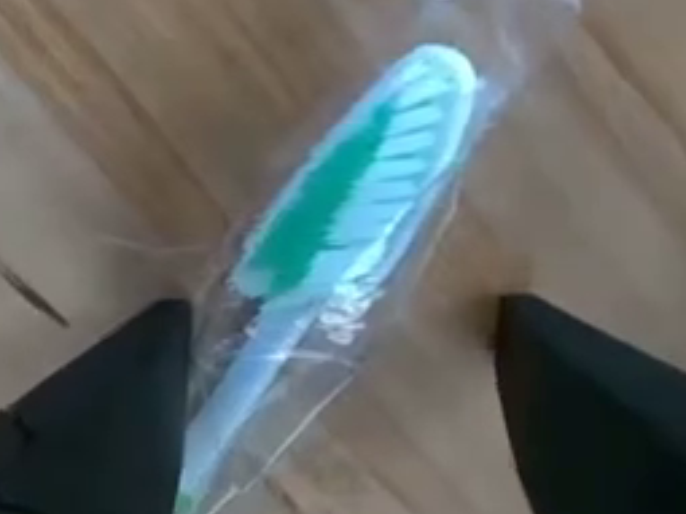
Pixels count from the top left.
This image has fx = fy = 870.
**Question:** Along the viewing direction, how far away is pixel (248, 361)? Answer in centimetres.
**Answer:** It's roughly 10 cm from the lens.

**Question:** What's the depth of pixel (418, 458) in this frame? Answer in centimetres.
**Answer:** About 11 cm from the camera.

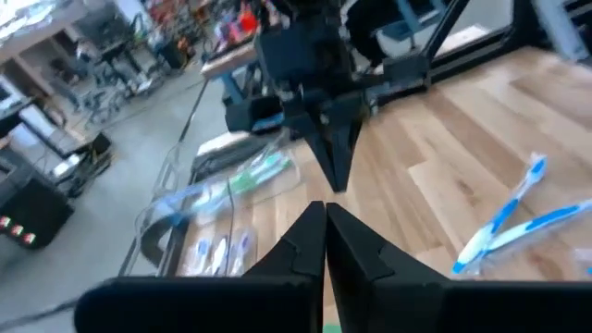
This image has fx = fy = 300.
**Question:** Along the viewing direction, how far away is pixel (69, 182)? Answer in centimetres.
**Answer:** It's roughly 351 cm from the lens.

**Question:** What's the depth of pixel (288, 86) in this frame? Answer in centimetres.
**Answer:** About 26 cm from the camera.

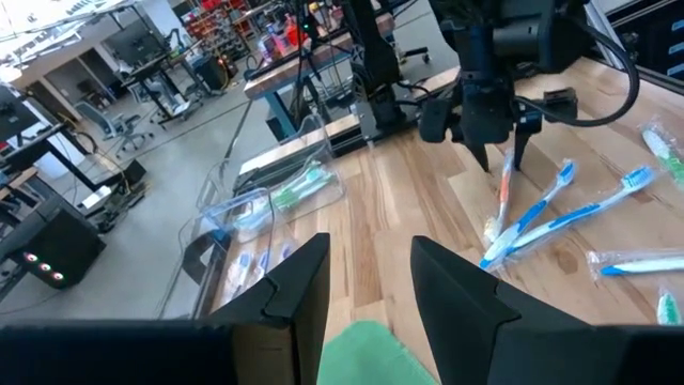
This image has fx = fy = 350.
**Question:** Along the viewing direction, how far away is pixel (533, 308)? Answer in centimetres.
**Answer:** It's roughly 6 cm from the lens.

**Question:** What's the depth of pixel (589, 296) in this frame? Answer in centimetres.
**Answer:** About 32 cm from the camera.

